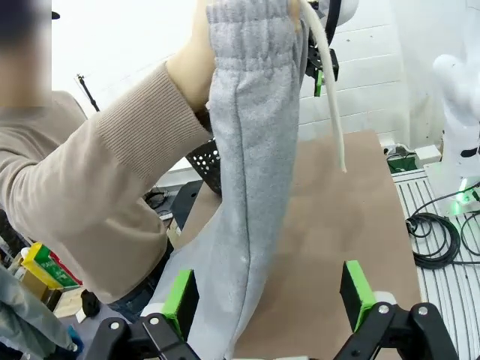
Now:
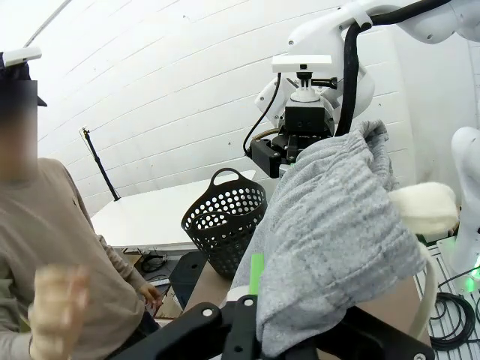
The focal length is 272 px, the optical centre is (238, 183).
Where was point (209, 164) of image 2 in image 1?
hidden
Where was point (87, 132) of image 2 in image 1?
[82, 77]
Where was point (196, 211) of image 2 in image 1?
hidden
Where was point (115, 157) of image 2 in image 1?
[110, 98]
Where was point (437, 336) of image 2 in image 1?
[422, 253]
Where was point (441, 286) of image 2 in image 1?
[426, 206]
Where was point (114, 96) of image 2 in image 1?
[105, 40]
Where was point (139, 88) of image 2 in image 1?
[130, 29]
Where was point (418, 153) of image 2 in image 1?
[411, 85]
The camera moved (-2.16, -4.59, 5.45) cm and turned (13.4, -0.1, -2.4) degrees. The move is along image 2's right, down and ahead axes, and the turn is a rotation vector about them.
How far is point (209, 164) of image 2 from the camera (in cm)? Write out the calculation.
Same point in image 1: hidden, so can't triangulate
Depth by eye ≈ 196.0 cm
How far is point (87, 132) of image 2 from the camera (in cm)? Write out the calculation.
Same point in image 1: (82, 77)
Lens distortion: too large to triangulate
Depth by eye ≈ 168.1 cm
